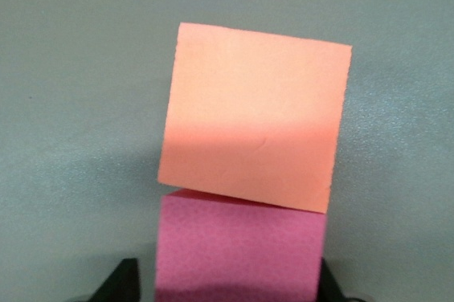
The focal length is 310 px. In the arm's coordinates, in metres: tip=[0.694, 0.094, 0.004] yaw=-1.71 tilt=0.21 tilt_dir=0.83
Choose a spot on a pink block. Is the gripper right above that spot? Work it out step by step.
Pink block: pixel (239, 260)
Going straight down, the gripper lands at: (224, 264)
Offset right in the image ≈ 0.018 m
Offset up in the image ≈ 0.021 m
Image right, in the arm's axes = (cos(yaw), sin(yaw)) = (cos(-1.71), sin(-1.71)) = (-0.139, -0.990)
Image up, in the arm's axes = (-sin(yaw), cos(yaw)) = (0.990, -0.139)
Move = offset right × image right + offset up × image up = 0.018 × (-0.139, -0.990) + 0.021 × (0.990, -0.139) = (0.018, -0.021) m
New position = tip + move = (0.694, 0.094) + (0.018, -0.021) = (0.712, 0.073) m
Length of the move = √(0.018² + (-0.021)²) = 0.028 m
Lined up (within 0.02 m)? 0.028 ≥ 0.02, so no
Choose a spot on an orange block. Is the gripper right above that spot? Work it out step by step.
Orange block: pixel (257, 97)
Going straight down, the gripper lands at: (224, 264)
Offset right in the image ≈ 0.025 m
Offset up in the image ≈ 0.078 m
Image right, in the arm's axes = (cos(yaw), sin(yaw)) = (cos(-1.71), sin(-1.71)) = (-0.139, -0.990)
Image up, in the arm's axes = (-sin(yaw), cos(yaw)) = (0.990, -0.139)
Move = offset right × image right + offset up × image up = 0.025 × (-0.139, -0.990) + 0.078 × (0.990, -0.139) = (0.074, -0.036) m
New position = tip + move = (0.694, 0.094) + (0.074, -0.036) = (0.768, 0.058) m
Length of the move = √(0.074² + (-0.036)²) = 0.082 m
Lined up (within 0.02 m)? 0.082 ≥ 0.02, so no
